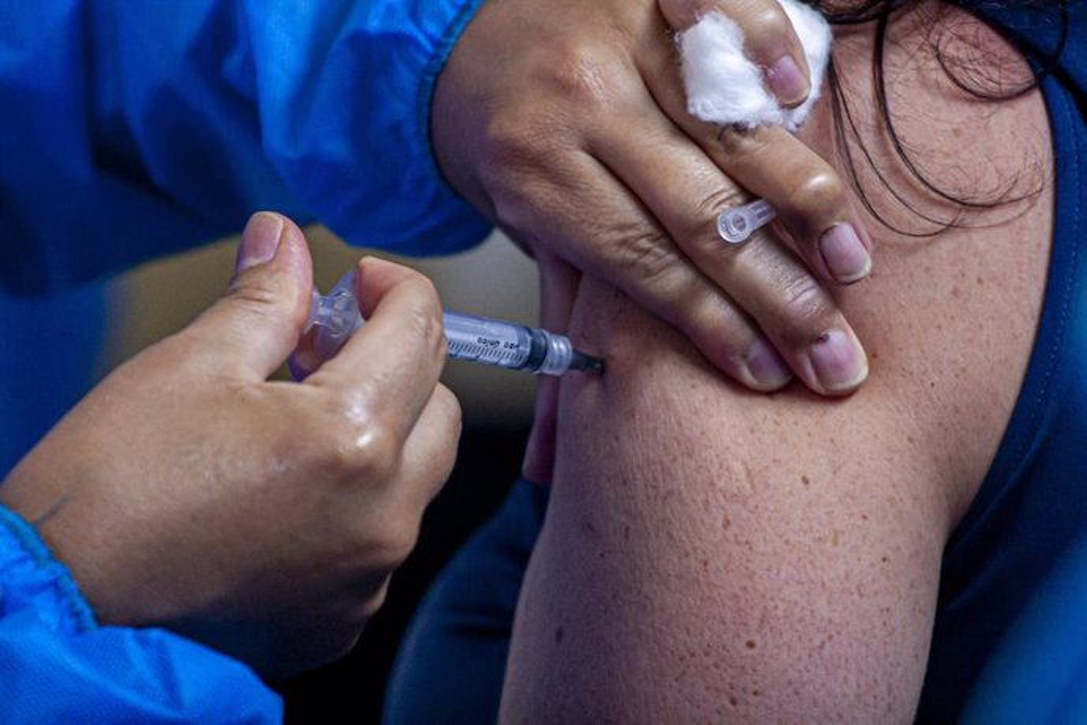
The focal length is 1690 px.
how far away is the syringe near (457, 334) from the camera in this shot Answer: 515 mm or so.
